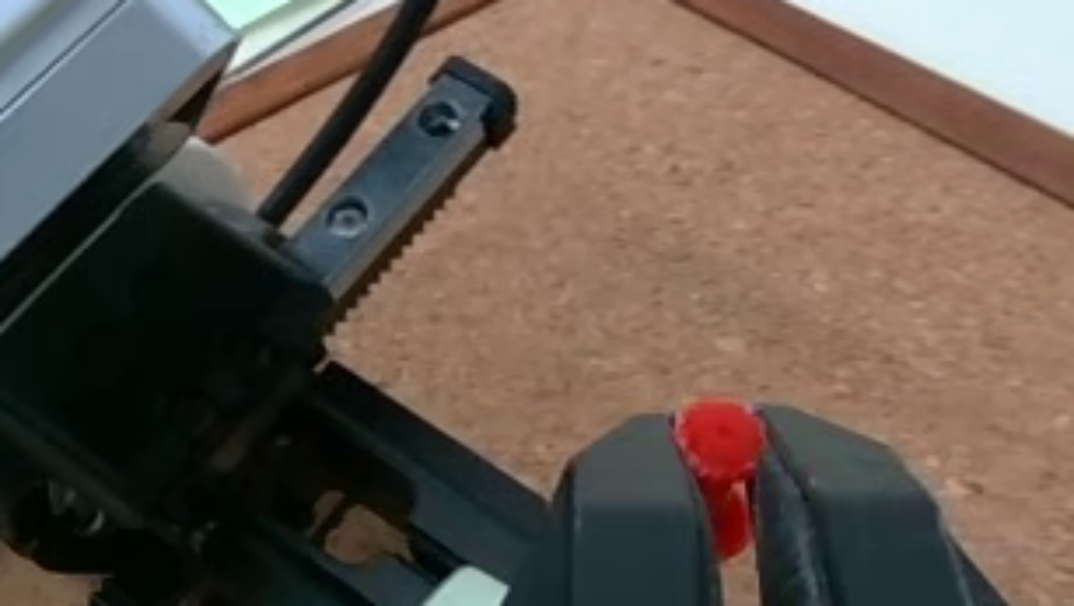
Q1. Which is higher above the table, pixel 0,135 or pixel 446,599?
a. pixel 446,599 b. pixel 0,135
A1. b

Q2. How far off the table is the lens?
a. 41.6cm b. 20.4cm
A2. b

